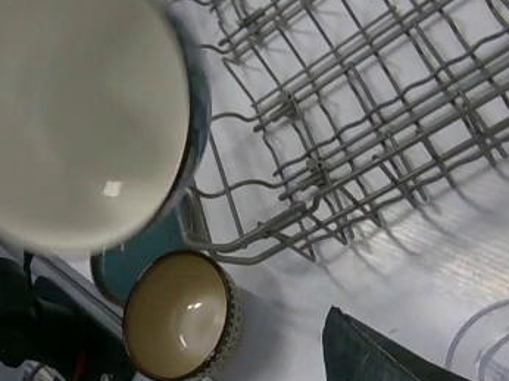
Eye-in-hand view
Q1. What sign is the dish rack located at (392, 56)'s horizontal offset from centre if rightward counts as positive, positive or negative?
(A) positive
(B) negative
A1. A

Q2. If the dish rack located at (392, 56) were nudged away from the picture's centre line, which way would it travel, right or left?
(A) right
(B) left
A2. A

